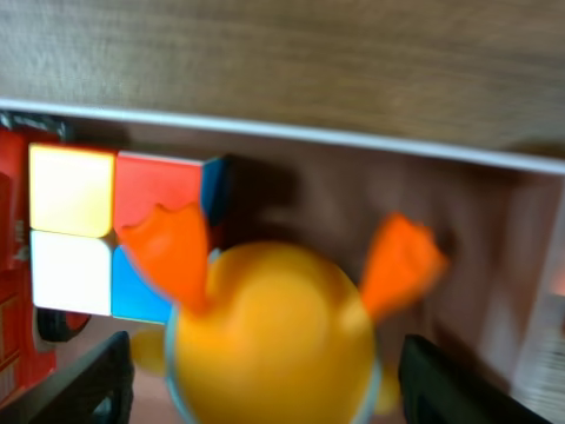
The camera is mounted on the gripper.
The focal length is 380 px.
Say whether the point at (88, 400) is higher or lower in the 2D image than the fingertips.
lower

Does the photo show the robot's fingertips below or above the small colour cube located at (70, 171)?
below

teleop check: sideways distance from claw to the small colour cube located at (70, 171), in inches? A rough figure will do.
2 to the left

